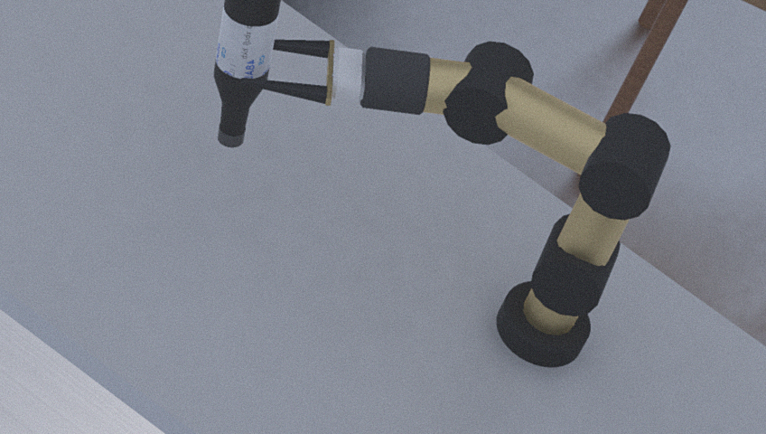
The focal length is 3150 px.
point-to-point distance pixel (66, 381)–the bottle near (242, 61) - 2.8 feet
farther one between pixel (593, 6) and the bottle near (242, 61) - pixel (593, 6)
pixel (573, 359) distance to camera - 11.7 feet
